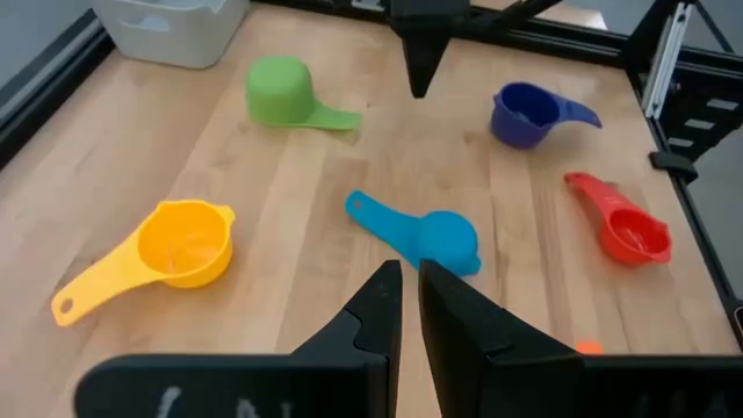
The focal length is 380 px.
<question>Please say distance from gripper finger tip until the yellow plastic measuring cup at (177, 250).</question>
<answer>The gap is 287 millimetres.</answer>
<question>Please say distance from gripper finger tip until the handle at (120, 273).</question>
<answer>The gap is 265 millimetres.</answer>
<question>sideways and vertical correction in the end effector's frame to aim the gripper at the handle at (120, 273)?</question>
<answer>Move 202 millimetres left and 83 millimetres down.</answer>
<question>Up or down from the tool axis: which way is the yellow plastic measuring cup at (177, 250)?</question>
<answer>Move the gripper down.</answer>
